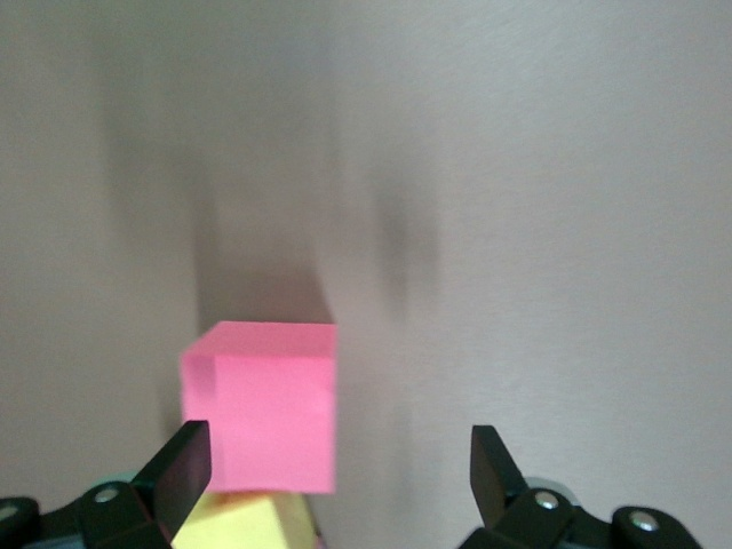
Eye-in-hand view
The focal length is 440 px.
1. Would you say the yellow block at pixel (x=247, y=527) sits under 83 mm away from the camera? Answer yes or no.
No
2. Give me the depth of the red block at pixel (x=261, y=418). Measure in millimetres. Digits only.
174
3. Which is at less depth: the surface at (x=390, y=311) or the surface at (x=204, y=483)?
surface at (x=204, y=483)
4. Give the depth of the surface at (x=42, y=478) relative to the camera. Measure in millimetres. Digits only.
256
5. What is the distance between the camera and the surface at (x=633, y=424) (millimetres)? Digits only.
230
